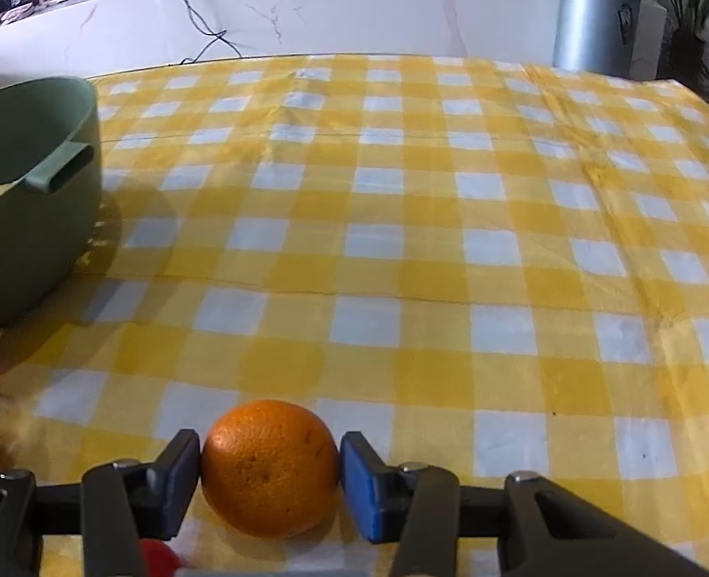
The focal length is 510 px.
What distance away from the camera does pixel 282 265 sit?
254 millimetres

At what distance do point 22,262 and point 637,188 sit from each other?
367 mm

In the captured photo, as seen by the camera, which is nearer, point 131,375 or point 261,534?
point 261,534

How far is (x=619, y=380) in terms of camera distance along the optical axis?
8.00 inches

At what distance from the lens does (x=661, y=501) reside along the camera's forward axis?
16.2 cm

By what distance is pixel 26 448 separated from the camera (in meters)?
0.18

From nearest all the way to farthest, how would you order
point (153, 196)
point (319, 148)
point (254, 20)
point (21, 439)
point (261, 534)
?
point (261, 534) < point (21, 439) < point (153, 196) < point (319, 148) < point (254, 20)

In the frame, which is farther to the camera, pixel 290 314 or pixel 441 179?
pixel 441 179

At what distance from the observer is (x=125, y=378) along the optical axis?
20.4 centimetres

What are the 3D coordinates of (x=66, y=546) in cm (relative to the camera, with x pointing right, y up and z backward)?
(-10.2, -9.4, -14.7)

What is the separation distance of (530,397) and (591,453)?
0.04 m

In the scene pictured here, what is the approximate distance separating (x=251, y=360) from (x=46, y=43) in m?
1.89

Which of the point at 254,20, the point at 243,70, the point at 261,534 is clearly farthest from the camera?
the point at 254,20

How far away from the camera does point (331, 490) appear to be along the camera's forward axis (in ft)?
0.44

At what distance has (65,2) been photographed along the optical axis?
142.7cm

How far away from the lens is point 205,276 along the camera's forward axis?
24.9cm

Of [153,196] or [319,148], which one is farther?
[319,148]

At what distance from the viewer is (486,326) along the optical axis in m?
0.23

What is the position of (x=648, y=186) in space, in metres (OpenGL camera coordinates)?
(0.208, 0.073, -0.311)

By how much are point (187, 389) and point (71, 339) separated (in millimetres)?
72

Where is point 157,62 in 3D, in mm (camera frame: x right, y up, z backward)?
(-650, 796, -1555)

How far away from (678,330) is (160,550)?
0.810 ft

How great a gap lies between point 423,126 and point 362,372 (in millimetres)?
214
